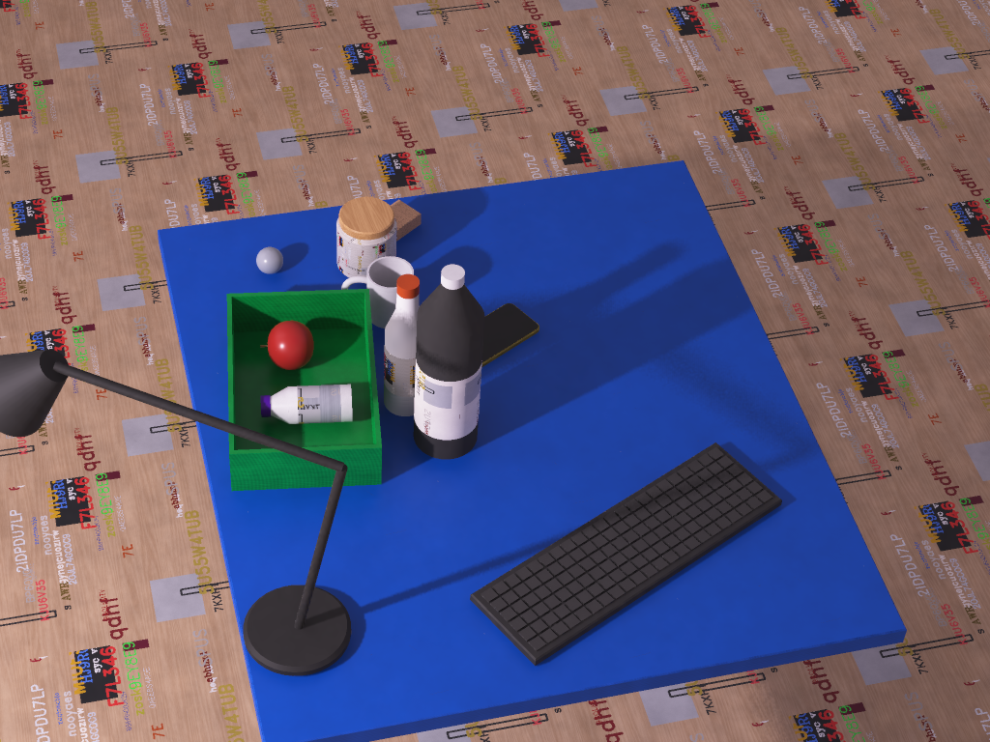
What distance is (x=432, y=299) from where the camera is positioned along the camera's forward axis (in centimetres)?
264.0

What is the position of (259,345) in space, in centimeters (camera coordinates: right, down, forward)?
(-33.5, -3.6, 293.5)

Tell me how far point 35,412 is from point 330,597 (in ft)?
1.587

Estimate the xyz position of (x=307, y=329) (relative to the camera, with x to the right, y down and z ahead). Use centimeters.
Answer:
(-26.1, -5.7, 288.1)

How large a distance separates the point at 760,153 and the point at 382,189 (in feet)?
2.699

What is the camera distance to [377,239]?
9.777 ft

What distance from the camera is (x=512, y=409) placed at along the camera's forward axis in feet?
9.444

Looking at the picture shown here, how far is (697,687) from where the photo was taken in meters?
3.473

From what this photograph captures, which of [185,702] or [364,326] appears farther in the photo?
[185,702]

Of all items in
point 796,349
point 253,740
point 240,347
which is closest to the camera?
point 240,347

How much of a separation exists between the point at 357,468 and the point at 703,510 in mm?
464

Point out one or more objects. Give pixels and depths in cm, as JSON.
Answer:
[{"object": "keyboard", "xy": [624, 553], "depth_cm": 269.0}, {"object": "jar", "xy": [364, 235], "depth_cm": 296.7}]

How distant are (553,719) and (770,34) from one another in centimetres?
195.6

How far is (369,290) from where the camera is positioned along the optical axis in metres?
2.940

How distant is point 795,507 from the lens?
9.121 feet

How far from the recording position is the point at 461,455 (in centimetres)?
281.3

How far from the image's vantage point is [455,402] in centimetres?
272.7

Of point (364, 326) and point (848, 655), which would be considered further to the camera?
point (848, 655)
